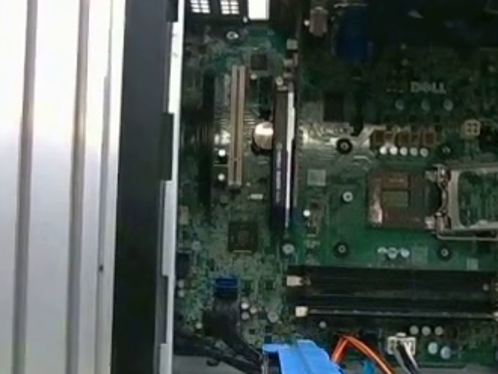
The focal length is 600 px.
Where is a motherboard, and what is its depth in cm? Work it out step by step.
Position in the image: (353, 190)
Edge pixels: (338, 335), (362, 63)
Size in the image = √((362 − 338)² + (335 − 63)²) = 273 px
Real size ≈ 20.0 cm
Distance from the camera = focal length × real size ÷ size in the image = 600 × 20.0 ÷ 273 = 44.0 cm
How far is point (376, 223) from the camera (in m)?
0.432
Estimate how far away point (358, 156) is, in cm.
43.6
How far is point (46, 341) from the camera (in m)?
0.445
